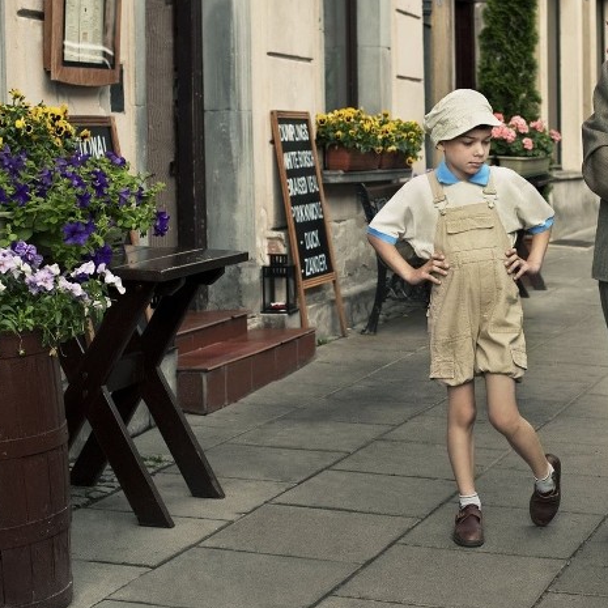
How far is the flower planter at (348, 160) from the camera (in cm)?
991.4
